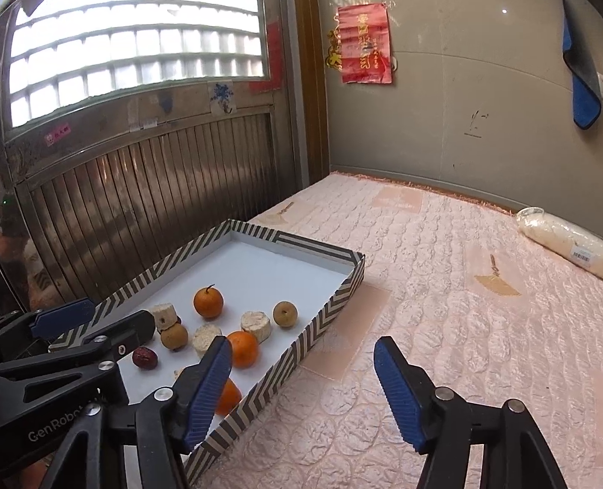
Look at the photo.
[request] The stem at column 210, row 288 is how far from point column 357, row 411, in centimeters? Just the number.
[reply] 18.7
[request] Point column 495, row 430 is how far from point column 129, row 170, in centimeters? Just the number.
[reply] 53.0
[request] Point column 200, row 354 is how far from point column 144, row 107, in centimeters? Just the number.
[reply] 42.5
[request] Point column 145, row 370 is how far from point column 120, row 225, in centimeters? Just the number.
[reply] 30.0
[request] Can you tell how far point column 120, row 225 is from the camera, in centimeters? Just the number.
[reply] 39.0
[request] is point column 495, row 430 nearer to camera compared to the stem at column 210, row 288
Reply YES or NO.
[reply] YES
